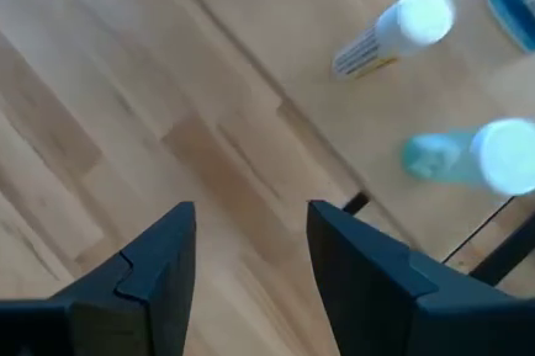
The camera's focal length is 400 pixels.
Reading the picture as a north-up map, is the white cap at (512, 145) further north than the bottle at (413, 25)? Return JSON.
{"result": "no"}
To push the bottle at (413, 25) toward the white cap at (512, 145), should I put my hand on the left or right side of the bottle at (413, 25), as seen from the camera? Return JSON.
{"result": "left"}
Would pushing the bottle at (413, 25) toward the white cap at (512, 145) send it rightward in this image? Return JSON.
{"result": "yes"}
